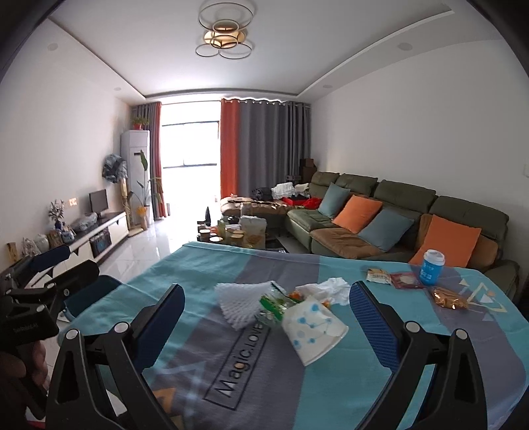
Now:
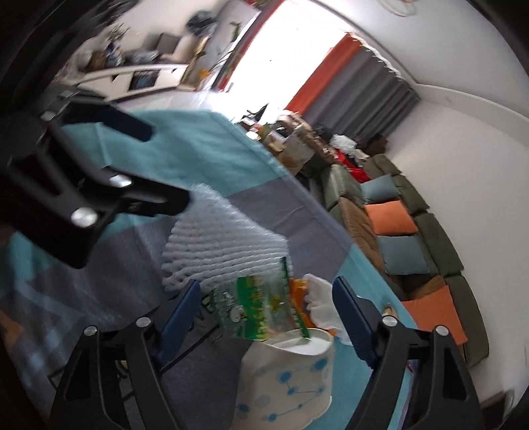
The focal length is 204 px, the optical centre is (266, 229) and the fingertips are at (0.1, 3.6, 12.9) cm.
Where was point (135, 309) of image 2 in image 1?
[228, 345]
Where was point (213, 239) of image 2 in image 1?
[241, 301]
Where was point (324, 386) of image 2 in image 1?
[330, 318]
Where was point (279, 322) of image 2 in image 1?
[286, 305]
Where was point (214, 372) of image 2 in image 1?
[280, 348]
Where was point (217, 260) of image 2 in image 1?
[248, 306]
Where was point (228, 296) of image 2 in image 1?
[262, 312]
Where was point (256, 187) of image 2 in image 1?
[244, 269]
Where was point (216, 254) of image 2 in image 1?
[247, 305]
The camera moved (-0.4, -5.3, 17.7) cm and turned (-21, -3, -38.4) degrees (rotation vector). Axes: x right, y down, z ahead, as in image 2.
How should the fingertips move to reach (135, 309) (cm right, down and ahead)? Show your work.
In image 1: (228, 345)
Lens distortion: significant, but it mostly cancels in the depth
With the camera's turn undone = (228, 345) rotated by (21, 3, 38.4) degrees = (207, 226)
Parallax in y = 226 − 309 = -83 px
Pixels from centre = 226 − 229 = -3 px
Depth = (focal length × move down − pixels from centre × move ahead) ÷ parallax = (204 × (-5.3) − (-3) × 17.7) ÷ (-83) = (-1081.2 − (-53.1)) ÷ (-83) = -1028.1 ÷ (-83) = 12.4 cm
Right of the camera ≈ -10.1 cm
Down from the camera ≈ 6.2 cm
Offset = (right, down, depth) − fingertips = (-10.1, 6.2, 12.4) − (0.1, 3.6, 12.9) = (-10.2, 2.6, -0.5) cm
Would closing now pinch that exact spot? no
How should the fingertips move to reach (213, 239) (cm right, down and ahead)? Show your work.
In image 1: (241, 301)
Lens distortion: too large to triangulate
Depth by eye ≈ 16.0 cm
Right of the camera = (x − centre x) × depth ÷ focal length = (213 − 266) × 16.0 ÷ 204 = -4.2 cm
Down from the camera = (y − centre y) × depth ÷ focal length = (239 − 229) × 16.0 ÷ 204 = 0.8 cm
Offset = (right, down, depth) − fingertips = (-4.2, 0.8, 16.0) − (0.1, 3.6, 12.9) = (-4.3, -2.8, 3.1) cm
Would closing now pinch that exact spot? no
